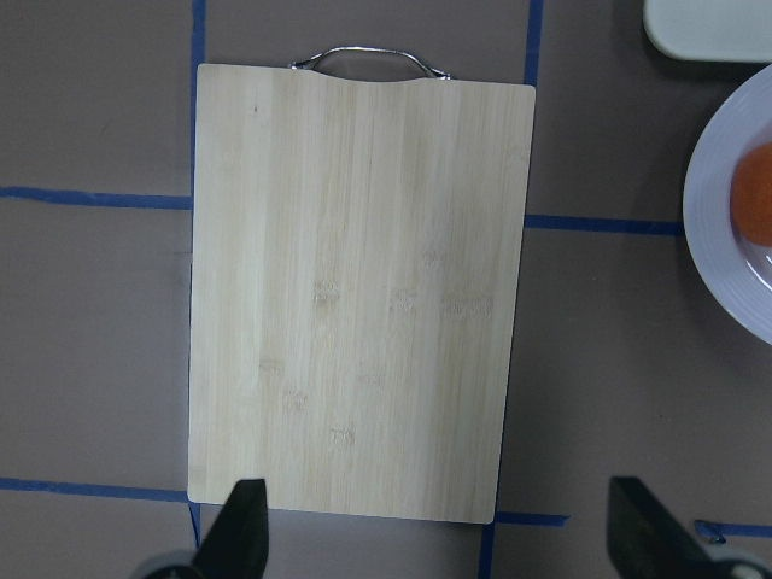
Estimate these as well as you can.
[request] will need to grip the wooden cutting board, how wide is it
Answer in millimeters.
[reply] Roughly 243 mm
[request] Looking at this photo, what's the depth of the wooden cutting board? Answer in millimeters.
[reply] Roughly 411 mm
